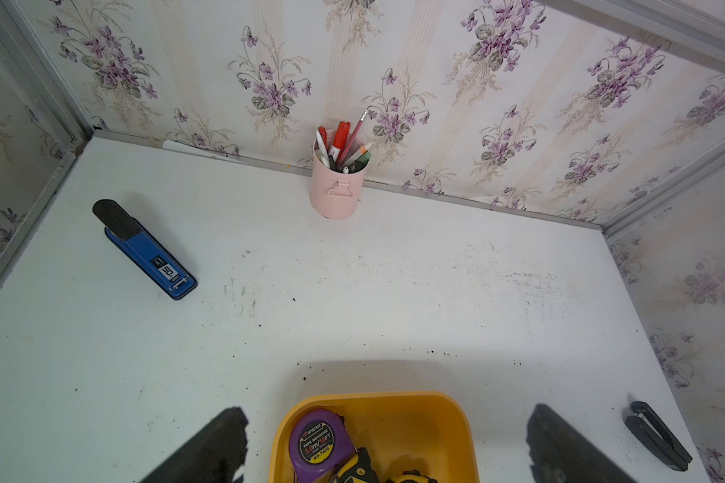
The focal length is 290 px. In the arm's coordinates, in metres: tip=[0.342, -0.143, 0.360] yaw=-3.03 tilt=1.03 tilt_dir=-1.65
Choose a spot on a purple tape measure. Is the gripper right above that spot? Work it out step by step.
Purple tape measure: pixel (318, 441)
Spot straight below the gripper: (311, 435)
Offset right in the image ≈ 0.008 m
Offset up in the image ≈ -0.006 m
Image right, in the arm's axes = (cos(yaw), sin(yaw)) = (cos(-3.03), sin(-3.03)) = (-0.994, -0.111)
Image up, in the arm's axes = (-sin(yaw), cos(yaw)) = (0.111, -0.994)
Move = offset right × image right + offset up × image up = 0.008 × (-0.994, -0.111) + (-0.006) × (0.111, -0.994) = (-0.009, 0.005) m
New position = tip + move = (0.342, -0.143) + (-0.009, 0.005) = (0.333, -0.138) m
Length of the move = √((-0.009)² + 0.005²) = 0.010 m
Lined up (within 0.02 m)? 0.010 < 0.02, so yes
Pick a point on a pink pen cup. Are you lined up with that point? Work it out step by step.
Pink pen cup: pixel (337, 187)
Spot straight below the gripper: (311, 435)
Offset right in the image ≈ -0.004 m
Offset up in the image ≈ 0.324 m
Image right, in the arm's axes = (cos(yaw), sin(yaw)) = (cos(-3.03), sin(-3.03)) = (-0.994, -0.111)
Image up, in the arm's axes = (-sin(yaw), cos(yaw)) = (0.111, -0.994)
Move = offset right × image right + offset up × image up = -0.004 × (-0.994, -0.111) + 0.324 × (0.111, -0.994) = (0.040, -0.322) m
New position = tip + move = (0.342, -0.143) + (0.040, -0.322) = (0.382, -0.465) m
Length of the move = √(0.040² + (-0.322)²) = 0.324 m
Lined up (within 0.02 m)? 0.324 ≥ 0.02, so no
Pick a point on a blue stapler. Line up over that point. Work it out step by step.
Blue stapler: pixel (145, 251)
Spot straight below the gripper: (311, 435)
Offset right in the image ≈ -0.242 m
Offset up in the image ≈ 0.199 m
Image right, in the arm's axes = (cos(yaw), sin(yaw)) = (cos(-3.03), sin(-3.03)) = (-0.994, -0.111)
Image up, in the arm's axes = (-sin(yaw), cos(yaw)) = (0.111, -0.994)
Move = offset right × image right + offset up × image up = -0.242 × (-0.994, -0.111) + 0.199 × (0.111, -0.994) = (0.263, -0.171) m
New position = tip + move = (0.342, -0.143) + (0.263, -0.171) = (0.605, -0.314) m
Length of the move = √(0.263² + (-0.171)²) = 0.314 m
Lined up before moving (within 0.02 m)? 0.314 ≥ 0.02, so no
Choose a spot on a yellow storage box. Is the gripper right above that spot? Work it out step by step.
Yellow storage box: pixel (466, 448)
Spot straight below the gripper: (311, 435)
Offset right in the image ≈ 0.196 m
Offset up in the image ≈ -0.015 m
Image right, in the arm's axes = (cos(yaw), sin(yaw)) = (cos(-3.03), sin(-3.03)) = (-0.994, -0.111)
Image up, in the arm's axes = (-sin(yaw), cos(yaw)) = (0.111, -0.994)
Move = offset right × image right + offset up × image up = 0.196 × (-0.994, -0.111) + (-0.015) × (0.111, -0.994) = (-0.196, -0.007) m
New position = tip + move = (0.342, -0.143) + (-0.196, -0.007) = (0.146, -0.150) m
Length of the move = √((-0.196)² + (-0.007)²) = 0.196 m
Lined up (within 0.02 m)? 0.196 ≥ 0.02, so no
